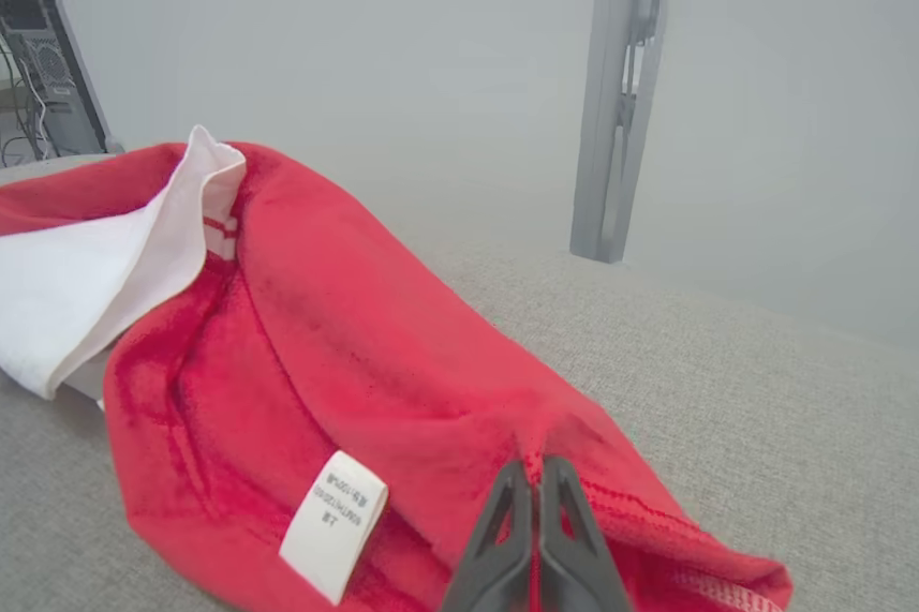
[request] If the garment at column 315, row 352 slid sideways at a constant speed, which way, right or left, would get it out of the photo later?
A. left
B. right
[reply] B.
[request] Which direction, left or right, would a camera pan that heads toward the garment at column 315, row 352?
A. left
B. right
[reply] A.
